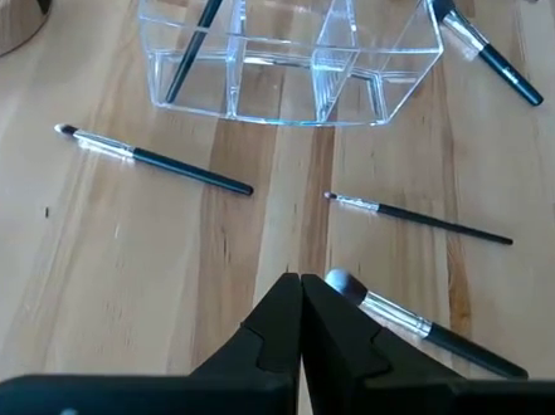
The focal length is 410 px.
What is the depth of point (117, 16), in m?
0.32
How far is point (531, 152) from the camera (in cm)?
33.8
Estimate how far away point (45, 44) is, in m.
0.30
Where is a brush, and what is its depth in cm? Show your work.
Position in the image: (93, 141)
Endpoints: (55, 129), (251, 193)
Apparent size = √((251 − 55)² + (193 − 129)²) = 206 px
Actual size ≈ 13.9 cm
Distance from the camera = focal length × actual size ÷ apparent size = 410 × 13.9 ÷ 206 = 27.7 cm
